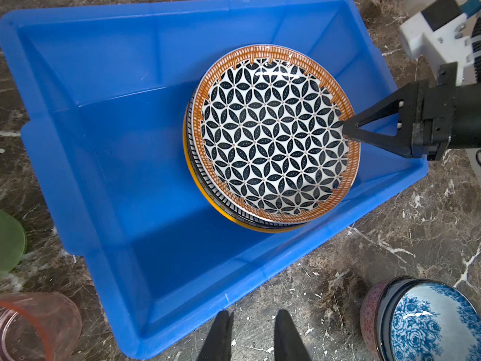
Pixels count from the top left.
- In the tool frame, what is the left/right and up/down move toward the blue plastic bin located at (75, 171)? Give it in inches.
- 4.8 in left, 1.3 in up.
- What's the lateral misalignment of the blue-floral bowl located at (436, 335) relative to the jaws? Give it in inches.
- 9.3 in right.
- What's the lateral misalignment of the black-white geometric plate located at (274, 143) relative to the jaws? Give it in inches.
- 1.2 in right.
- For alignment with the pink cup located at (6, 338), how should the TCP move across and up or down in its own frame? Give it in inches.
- 8.4 in left, 4.0 in down.
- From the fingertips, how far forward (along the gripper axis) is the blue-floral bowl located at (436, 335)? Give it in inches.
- 4.5 in.
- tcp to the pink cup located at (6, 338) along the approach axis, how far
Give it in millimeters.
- 62 mm.
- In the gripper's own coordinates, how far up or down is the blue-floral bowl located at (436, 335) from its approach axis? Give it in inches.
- 7.3 in down.
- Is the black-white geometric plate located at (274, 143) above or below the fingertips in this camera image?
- Above.
